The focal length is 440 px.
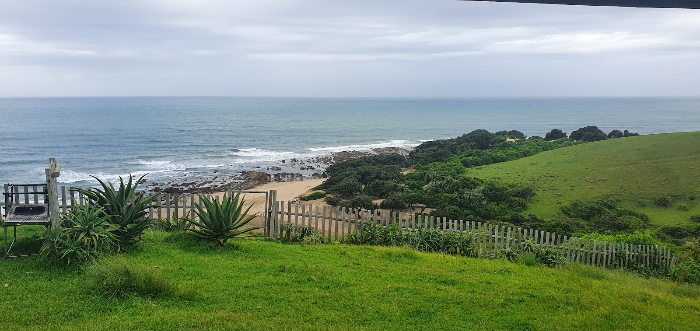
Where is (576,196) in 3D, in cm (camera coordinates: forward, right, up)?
(1902, 968, -135)

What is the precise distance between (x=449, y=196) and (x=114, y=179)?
23.3 metres

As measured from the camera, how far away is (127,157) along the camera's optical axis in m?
41.2

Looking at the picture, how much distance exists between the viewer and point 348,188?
72.2 ft

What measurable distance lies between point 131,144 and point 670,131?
73.0 meters

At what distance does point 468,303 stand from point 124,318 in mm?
4204

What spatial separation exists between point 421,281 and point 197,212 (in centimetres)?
455

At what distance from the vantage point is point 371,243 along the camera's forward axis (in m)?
10.4

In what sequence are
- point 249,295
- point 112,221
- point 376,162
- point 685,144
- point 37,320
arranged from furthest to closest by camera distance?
point 376,162 → point 685,144 → point 112,221 → point 249,295 → point 37,320

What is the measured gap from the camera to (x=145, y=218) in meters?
7.86

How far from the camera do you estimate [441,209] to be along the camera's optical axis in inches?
680

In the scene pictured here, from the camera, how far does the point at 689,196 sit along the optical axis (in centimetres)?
1750

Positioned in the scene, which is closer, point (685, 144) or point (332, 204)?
point (332, 204)

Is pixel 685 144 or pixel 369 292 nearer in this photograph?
pixel 369 292

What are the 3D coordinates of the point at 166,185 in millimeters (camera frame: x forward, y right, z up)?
(28547, -11776, -1263)

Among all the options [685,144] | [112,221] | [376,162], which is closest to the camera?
[112,221]

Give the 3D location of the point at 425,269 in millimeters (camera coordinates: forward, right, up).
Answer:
(7621, 1285, -1776)

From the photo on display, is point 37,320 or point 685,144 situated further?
point 685,144

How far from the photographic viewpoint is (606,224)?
1523 centimetres

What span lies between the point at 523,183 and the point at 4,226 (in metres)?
20.3

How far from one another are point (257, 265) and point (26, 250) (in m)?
3.62

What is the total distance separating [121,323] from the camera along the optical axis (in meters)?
4.79

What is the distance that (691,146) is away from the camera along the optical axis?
2291 cm
